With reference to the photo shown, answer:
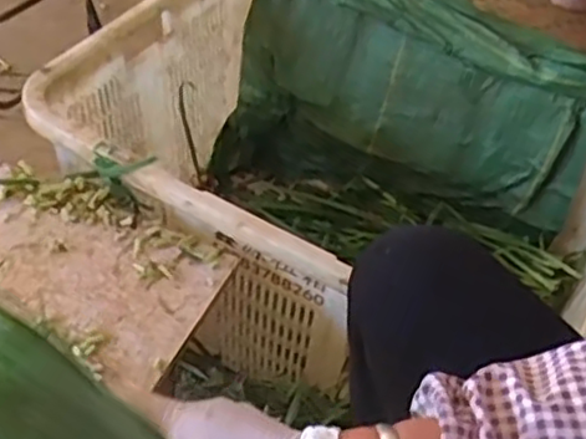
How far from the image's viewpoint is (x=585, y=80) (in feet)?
3.136

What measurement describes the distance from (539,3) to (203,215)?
0.855m

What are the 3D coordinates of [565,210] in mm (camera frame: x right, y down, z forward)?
(386, -12, 1096)

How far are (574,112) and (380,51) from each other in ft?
0.878

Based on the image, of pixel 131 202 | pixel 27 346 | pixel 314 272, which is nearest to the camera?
pixel 27 346

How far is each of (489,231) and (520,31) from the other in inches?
11.28

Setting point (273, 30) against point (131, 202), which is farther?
point (273, 30)

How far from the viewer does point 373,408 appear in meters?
0.631

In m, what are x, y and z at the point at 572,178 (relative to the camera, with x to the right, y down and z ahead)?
(0.384, -0.056, 1.062)

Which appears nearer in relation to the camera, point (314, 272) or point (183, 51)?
point (314, 272)

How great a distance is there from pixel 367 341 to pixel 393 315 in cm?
3.0

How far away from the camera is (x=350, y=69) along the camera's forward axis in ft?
3.610

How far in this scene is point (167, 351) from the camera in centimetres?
73.7

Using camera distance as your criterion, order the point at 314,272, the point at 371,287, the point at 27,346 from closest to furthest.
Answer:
1. the point at 27,346
2. the point at 371,287
3. the point at 314,272

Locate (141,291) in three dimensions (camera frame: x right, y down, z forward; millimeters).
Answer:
(-146, 70, 772)

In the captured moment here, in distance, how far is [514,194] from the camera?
43.92 inches

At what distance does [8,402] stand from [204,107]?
0.805 m

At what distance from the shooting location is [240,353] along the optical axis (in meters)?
1.007

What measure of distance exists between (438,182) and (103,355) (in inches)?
23.99

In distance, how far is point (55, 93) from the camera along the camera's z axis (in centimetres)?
91.6

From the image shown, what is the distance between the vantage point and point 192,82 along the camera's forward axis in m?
1.133

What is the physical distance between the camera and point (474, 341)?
1.986ft

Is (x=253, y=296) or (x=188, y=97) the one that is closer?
(x=253, y=296)
